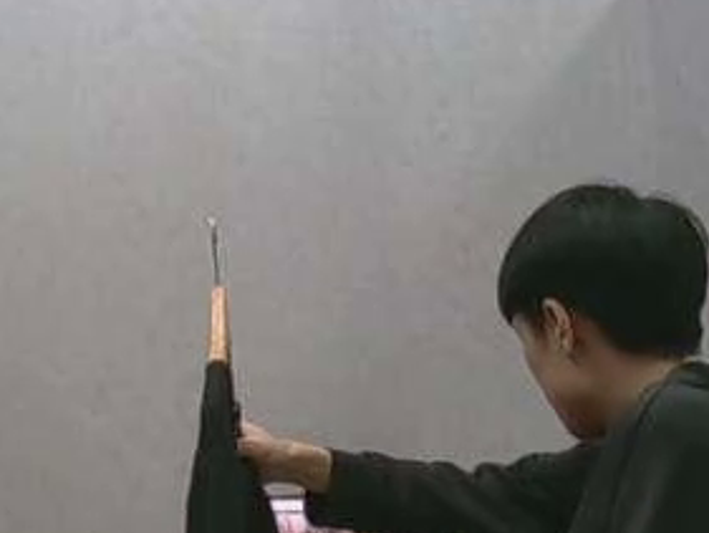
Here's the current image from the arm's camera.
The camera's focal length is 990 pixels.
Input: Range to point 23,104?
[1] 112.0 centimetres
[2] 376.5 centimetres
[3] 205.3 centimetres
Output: [3] 205.3 centimetres
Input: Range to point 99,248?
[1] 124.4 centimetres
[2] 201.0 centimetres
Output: [2] 201.0 centimetres
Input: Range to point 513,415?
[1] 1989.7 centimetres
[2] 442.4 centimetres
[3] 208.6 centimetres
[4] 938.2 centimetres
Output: [3] 208.6 centimetres
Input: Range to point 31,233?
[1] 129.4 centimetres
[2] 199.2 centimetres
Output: [2] 199.2 centimetres
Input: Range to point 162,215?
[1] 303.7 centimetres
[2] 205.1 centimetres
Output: [2] 205.1 centimetres
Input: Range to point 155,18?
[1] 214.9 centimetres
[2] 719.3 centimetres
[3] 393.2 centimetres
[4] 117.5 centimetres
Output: [1] 214.9 centimetres
